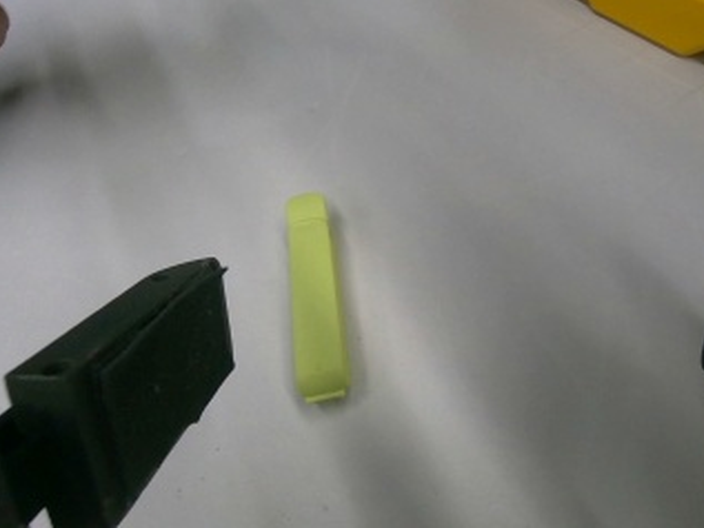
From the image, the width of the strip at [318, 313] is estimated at 1.5 centimetres.
